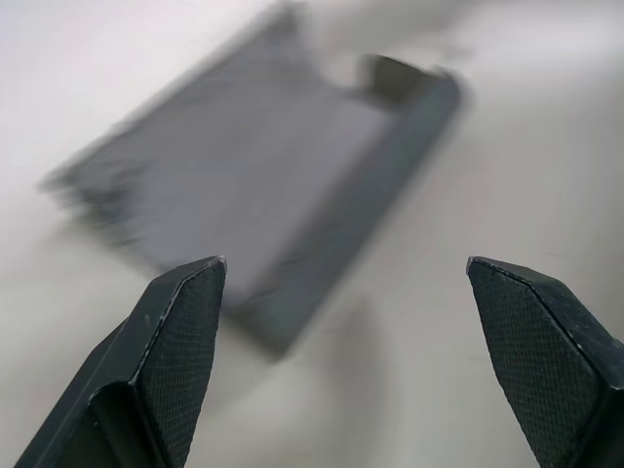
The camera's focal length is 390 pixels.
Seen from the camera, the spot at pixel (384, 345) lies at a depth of 0.137 m.
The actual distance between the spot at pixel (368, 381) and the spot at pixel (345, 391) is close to 0.008 m.
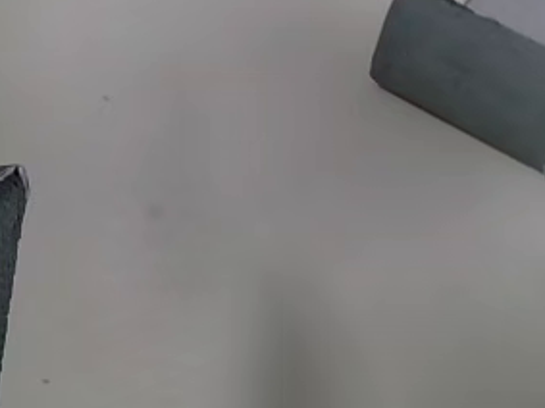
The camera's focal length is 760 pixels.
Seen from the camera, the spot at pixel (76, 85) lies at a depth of 0.261 m.
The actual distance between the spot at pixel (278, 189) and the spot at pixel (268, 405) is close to 0.071 m.
